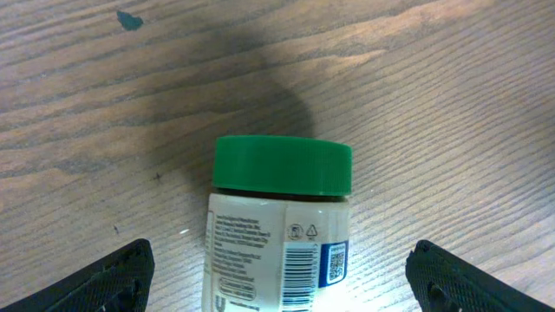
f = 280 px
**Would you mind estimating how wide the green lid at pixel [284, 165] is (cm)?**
around 2.2 cm

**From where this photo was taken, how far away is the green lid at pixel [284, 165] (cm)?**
around 10.7 cm

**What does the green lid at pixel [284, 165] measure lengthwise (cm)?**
around 5.9 cm

